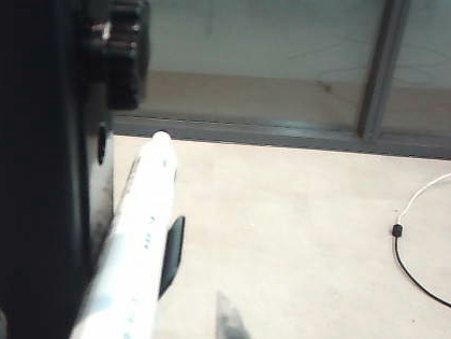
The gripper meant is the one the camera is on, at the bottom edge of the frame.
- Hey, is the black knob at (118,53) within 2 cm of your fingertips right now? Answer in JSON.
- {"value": false}
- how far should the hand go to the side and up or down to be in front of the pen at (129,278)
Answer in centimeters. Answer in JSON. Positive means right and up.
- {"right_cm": 0.3, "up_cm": 0.4}
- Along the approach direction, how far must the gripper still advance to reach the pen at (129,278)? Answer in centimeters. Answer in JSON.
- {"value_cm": 0.9}
